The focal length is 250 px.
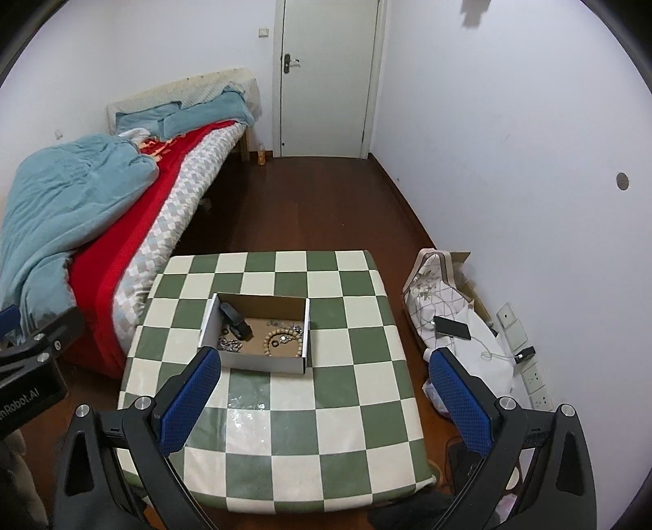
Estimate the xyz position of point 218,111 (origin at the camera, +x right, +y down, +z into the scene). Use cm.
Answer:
(-82.5, -128.7, 151.5)

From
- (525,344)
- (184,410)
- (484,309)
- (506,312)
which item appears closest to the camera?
(184,410)

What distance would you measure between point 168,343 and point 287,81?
7.269ft

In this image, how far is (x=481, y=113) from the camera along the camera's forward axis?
736 mm

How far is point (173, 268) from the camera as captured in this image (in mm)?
574

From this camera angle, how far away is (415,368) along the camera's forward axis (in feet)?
2.980

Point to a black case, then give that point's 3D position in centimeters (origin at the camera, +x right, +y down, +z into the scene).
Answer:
(235, 320), at (-16.2, 7.9, 43.6)

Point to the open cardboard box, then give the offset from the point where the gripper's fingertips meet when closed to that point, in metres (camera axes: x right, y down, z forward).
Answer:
(261, 362), offset (-0.106, 0.104, 0.260)

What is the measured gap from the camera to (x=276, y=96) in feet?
5.807

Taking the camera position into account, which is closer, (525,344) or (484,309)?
(525,344)

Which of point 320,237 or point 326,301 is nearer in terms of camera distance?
point 326,301

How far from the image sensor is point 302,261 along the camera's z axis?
622mm

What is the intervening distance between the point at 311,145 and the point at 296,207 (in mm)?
991

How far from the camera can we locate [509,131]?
619mm

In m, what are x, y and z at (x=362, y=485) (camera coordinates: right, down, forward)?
(0.060, 0.326, 0.291)

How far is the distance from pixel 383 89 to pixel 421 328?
6.649 feet

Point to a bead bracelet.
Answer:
[281,340]

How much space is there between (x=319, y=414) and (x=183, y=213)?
790mm

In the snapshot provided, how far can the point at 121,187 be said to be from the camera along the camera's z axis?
640 mm

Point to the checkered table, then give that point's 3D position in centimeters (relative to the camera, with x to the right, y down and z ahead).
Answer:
(285, 427), at (-6.4, 24.5, 35.5)

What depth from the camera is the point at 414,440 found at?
13.56 inches

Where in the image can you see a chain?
(228,345)
